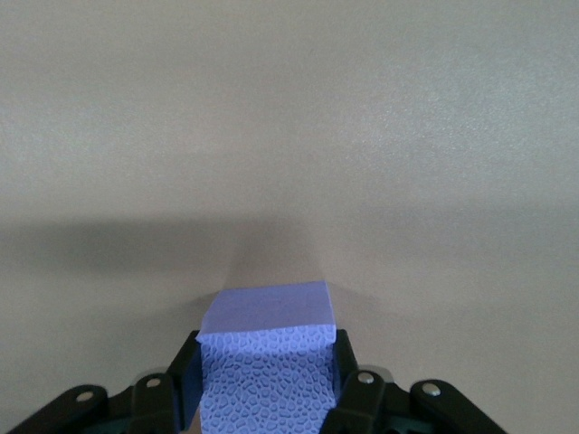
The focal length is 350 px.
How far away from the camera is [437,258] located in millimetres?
191

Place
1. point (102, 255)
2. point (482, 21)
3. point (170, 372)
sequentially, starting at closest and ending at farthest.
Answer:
point (170, 372) < point (482, 21) < point (102, 255)

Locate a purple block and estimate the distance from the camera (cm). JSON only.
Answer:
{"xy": [269, 362], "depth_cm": 13.8}

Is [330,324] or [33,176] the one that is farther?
[33,176]

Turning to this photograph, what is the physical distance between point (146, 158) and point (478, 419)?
0.605ft

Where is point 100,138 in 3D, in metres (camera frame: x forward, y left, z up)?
(0.192, 0.105, 0.044)

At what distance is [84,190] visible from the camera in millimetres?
195

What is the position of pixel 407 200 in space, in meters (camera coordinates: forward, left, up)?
(0.189, -0.063, 0.010)

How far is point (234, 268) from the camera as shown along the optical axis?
19.6cm

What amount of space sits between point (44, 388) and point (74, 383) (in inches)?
0.75

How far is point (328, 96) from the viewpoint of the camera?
0.606 feet

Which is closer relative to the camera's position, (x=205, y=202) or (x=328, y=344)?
(x=328, y=344)

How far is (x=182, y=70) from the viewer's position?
7.33 inches

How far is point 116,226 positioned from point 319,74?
140 mm

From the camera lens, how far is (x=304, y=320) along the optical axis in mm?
145

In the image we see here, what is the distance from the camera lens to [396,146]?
0.186m

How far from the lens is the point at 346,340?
144 mm

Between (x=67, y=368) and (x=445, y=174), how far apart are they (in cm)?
24.5
